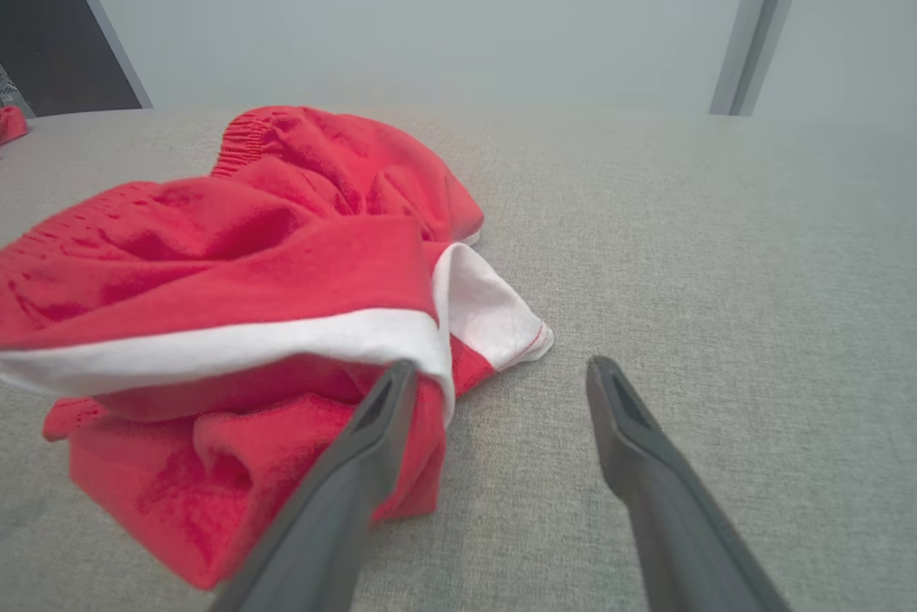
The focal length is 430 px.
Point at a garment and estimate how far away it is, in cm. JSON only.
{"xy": [242, 272], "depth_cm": 10.7}
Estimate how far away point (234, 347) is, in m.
0.094
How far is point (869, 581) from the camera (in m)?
0.119
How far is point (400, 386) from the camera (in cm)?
9.3
